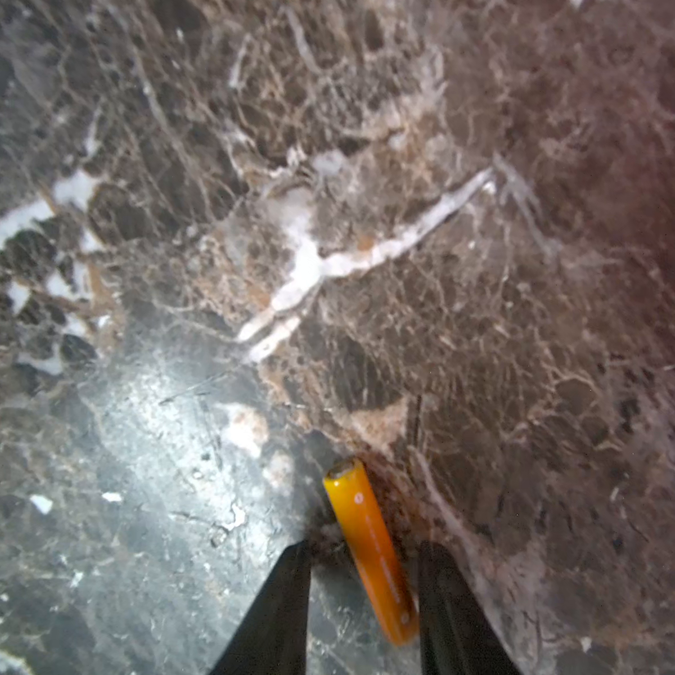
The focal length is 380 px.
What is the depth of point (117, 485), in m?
0.101
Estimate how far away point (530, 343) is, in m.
0.092
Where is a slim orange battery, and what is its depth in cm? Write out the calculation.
Pixel: (349, 488)
Edges: (339, 463), (405, 642)
Size in the image = √((405 − 339)² + (642 − 463)²) = 191 px
Physical size ≈ 4.4 cm
Depth = focal length × physical size ÷ size in the image = 380 × 4.4 ÷ 191 = 8.8 cm
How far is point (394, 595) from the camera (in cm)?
9.2
